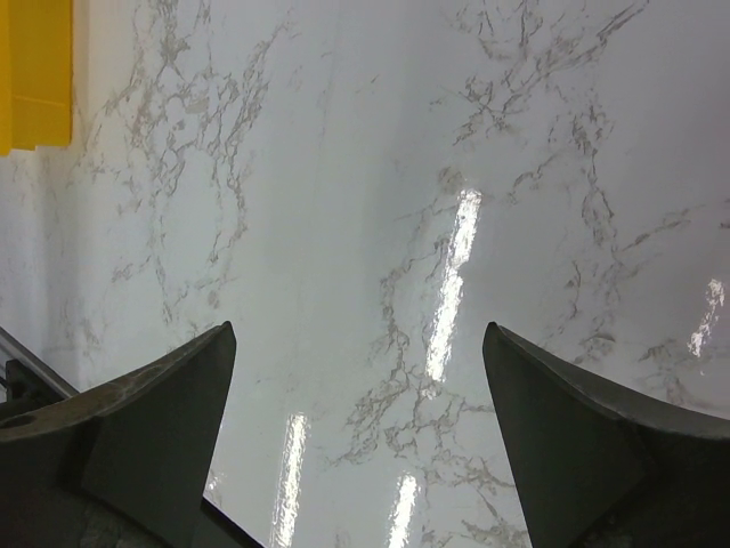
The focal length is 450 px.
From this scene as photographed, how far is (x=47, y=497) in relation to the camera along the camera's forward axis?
63mm

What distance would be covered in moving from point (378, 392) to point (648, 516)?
191 mm

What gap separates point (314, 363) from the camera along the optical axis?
0.901ft

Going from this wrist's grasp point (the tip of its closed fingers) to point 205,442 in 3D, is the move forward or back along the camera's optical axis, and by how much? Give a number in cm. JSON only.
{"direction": "back", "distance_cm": 2.6}

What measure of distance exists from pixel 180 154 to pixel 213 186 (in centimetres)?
4.3

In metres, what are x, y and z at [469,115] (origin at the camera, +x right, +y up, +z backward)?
(0.049, 0.073, -0.204)

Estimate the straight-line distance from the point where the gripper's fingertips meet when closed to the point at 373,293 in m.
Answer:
0.096

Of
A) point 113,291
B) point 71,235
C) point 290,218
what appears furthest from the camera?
point 71,235

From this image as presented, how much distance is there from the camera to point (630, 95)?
0.554 ft

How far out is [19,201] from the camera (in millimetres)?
486

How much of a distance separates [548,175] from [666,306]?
0.227 ft

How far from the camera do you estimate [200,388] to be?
0.119 m

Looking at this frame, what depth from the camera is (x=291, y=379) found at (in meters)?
0.287

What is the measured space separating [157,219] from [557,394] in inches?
13.00

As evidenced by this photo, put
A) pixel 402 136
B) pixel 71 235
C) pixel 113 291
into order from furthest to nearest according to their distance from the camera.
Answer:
pixel 71 235 → pixel 113 291 → pixel 402 136

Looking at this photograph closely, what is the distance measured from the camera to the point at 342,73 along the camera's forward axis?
0.239 meters

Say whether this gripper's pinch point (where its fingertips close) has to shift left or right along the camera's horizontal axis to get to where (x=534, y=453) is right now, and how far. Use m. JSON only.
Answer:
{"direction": "right", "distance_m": 0.044}

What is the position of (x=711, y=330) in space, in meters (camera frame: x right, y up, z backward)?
(0.129, -0.021, -0.164)

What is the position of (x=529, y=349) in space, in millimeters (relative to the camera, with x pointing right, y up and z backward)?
(45, -20, -119)

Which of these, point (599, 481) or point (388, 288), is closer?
point (599, 481)

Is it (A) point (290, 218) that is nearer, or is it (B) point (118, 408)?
(B) point (118, 408)

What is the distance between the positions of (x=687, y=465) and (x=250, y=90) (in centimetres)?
28.4

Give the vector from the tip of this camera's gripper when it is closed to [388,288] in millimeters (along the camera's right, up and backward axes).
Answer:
(16, 14, -90)

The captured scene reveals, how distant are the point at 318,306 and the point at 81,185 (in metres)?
0.290

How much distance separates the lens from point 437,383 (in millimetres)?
229

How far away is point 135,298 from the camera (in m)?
0.379

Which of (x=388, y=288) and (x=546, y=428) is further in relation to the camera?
(x=388, y=288)
